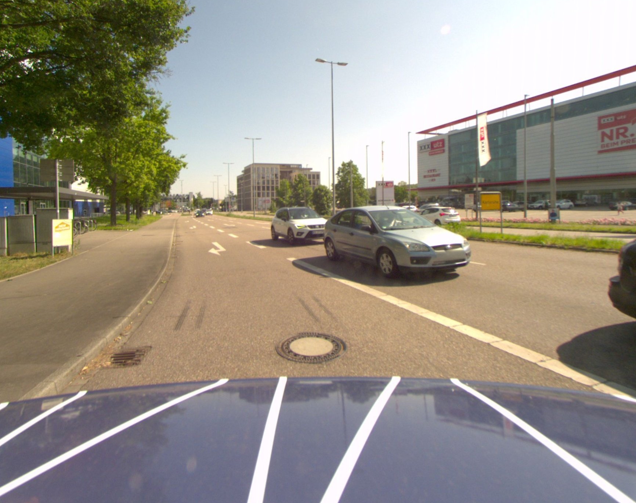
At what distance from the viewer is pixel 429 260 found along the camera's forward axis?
6458mm

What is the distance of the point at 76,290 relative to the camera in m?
6.36

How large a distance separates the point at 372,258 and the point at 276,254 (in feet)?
16.7

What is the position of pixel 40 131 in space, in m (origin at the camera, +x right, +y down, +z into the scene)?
(-7.90, -3.36, 8.39)

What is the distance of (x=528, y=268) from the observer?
8.69 metres

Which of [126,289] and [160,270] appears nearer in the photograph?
[126,289]

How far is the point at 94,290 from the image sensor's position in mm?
6493

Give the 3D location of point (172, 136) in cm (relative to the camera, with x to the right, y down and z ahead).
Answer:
(-1374, -1073, 2916)

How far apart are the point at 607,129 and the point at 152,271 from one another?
97.8 m

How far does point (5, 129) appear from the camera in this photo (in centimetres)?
762

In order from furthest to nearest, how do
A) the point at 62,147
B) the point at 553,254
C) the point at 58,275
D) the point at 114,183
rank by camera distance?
the point at 114,183, the point at 62,147, the point at 553,254, the point at 58,275

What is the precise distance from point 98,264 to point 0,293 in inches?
144

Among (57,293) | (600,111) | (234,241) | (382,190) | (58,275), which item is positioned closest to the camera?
(57,293)

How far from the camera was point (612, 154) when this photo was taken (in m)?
76.0

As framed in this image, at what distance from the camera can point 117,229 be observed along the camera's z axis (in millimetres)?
25487

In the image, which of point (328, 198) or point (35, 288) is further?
point (328, 198)

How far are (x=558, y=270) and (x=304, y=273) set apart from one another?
19.1ft

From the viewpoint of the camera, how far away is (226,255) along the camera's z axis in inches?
475

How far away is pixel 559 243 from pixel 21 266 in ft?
52.1

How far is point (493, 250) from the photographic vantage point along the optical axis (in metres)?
11.5

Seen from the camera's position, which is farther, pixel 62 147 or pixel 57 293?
pixel 62 147

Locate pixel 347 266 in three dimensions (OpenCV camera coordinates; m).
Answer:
(0.74, 0.37, 9.51)

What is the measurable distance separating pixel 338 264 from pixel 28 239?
1070cm
